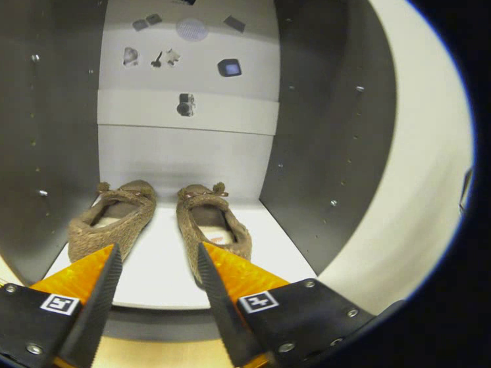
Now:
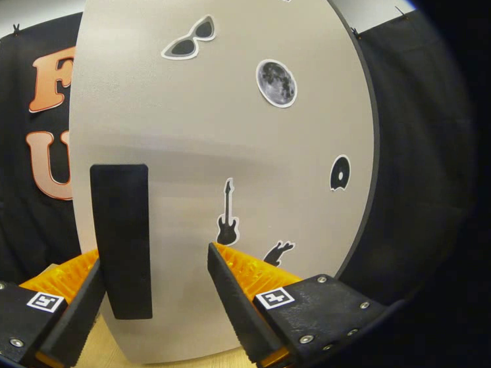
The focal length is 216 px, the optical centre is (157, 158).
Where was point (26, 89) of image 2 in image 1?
hidden
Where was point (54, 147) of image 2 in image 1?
hidden
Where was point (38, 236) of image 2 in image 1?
hidden
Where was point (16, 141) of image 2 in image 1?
out of view
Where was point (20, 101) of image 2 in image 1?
out of view
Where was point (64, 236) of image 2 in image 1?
hidden
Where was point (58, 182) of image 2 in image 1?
hidden
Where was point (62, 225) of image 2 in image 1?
hidden
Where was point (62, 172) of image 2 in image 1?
hidden
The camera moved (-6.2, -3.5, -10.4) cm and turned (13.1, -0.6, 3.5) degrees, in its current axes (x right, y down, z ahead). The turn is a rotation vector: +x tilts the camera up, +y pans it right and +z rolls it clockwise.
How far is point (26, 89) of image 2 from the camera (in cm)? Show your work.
In image 1: hidden, so can't triangulate
Estimated depth ≈ 74.0 cm
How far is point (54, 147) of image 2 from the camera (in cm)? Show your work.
In image 1: hidden, so can't triangulate
Estimated depth ≈ 70.7 cm
